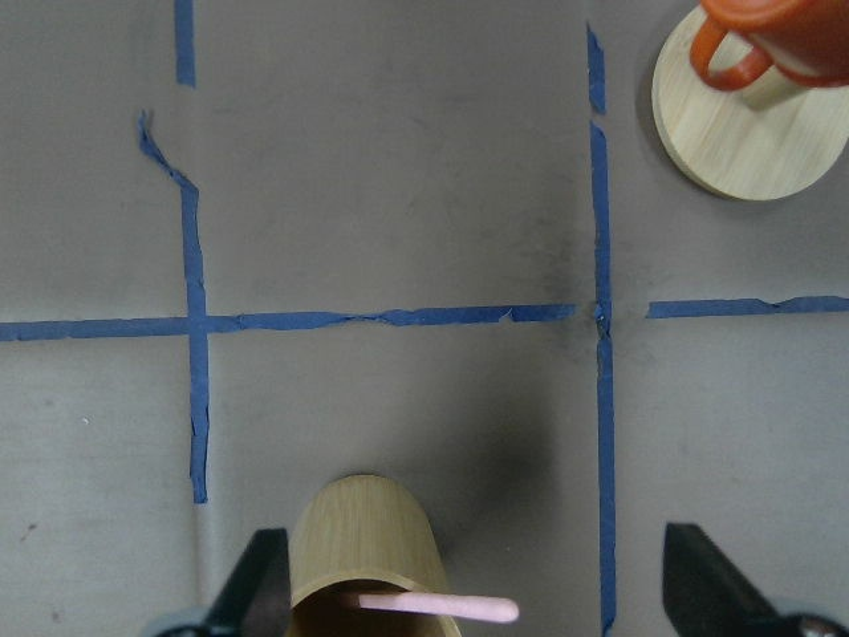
* **Vertical direction from the tool axis to the orange mug in wrist view:** Up.
* **Vertical direction from the tool axis to the round wooden stand seen at (x=759, y=142) in wrist view:** Up.
* **the round wooden stand seen at (x=759, y=142) left or right of hand:** Right.
* **fingertips to the round wooden stand seen at (x=759, y=142) along approach axis:** 21.5 centimeters.
* **TCP to the orange mug along tool axis:** 8.4 centimeters.
* **L/R offset from the gripper to the orange mug:** Right by 12.9 centimeters.
